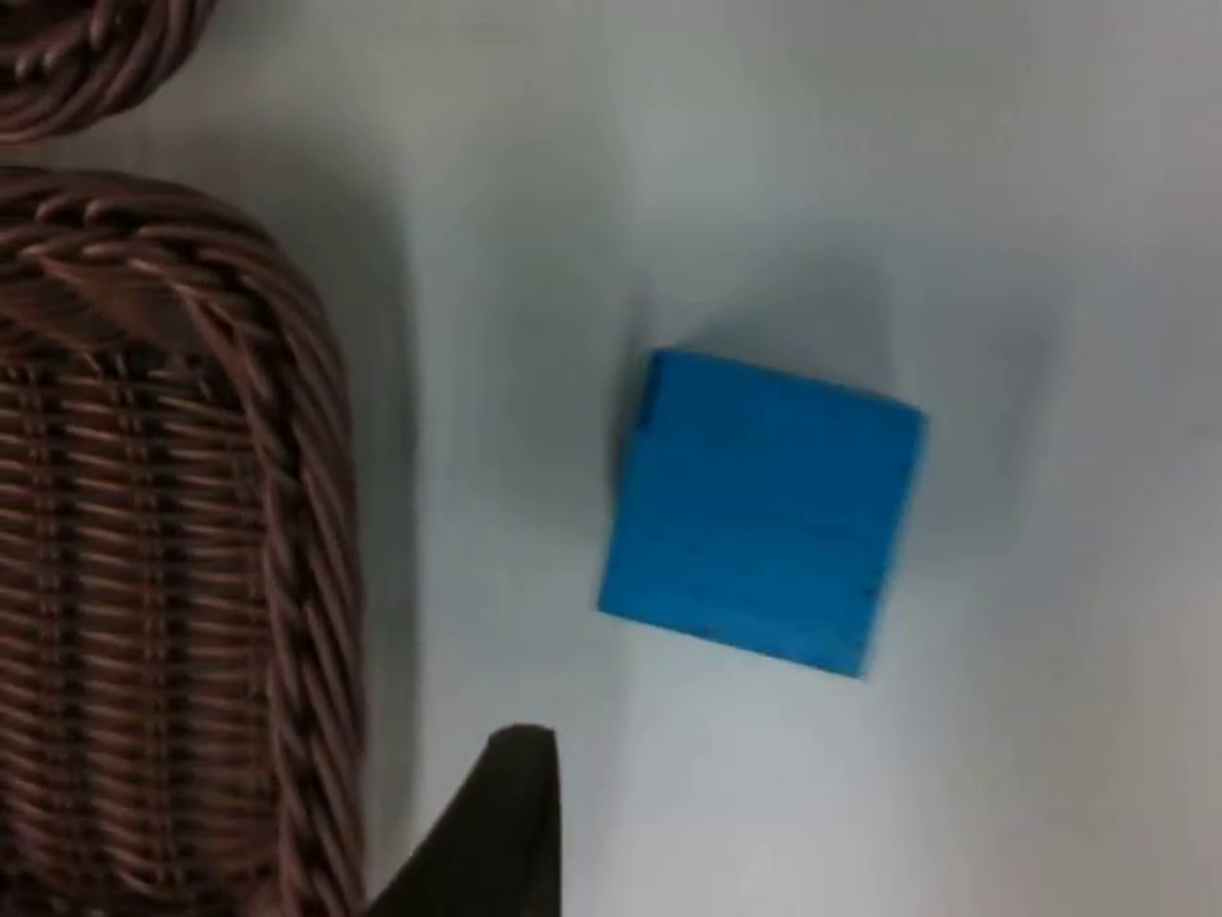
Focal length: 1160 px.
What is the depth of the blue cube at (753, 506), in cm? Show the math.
Real size ≈ 5.1 cm
Opposite edges: (620, 472), (895, 544)
Size in the image = sqrt((895 - 620)^2 + (544 - 472)^2) = 284 px
Distance = focal length * real size / size in the image = 1160 * 5.1 / 284 = 20.8 cm
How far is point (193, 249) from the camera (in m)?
0.198
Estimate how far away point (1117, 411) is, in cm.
24.6
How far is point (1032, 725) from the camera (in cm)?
25.6
